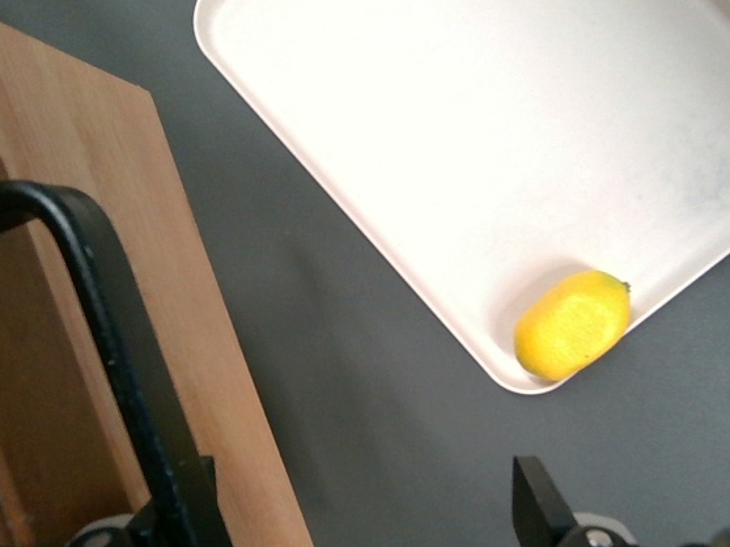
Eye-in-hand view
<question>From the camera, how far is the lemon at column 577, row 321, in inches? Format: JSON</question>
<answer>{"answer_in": 12.2}</answer>
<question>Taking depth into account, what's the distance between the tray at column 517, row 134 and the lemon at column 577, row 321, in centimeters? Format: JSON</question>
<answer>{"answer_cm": 13.4}</answer>
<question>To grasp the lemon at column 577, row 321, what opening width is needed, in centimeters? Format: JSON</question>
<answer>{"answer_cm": 5.1}</answer>
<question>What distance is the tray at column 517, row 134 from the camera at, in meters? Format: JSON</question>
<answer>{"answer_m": 0.344}</answer>
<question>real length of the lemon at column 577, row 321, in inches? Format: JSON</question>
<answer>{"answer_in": 3.3}</answer>
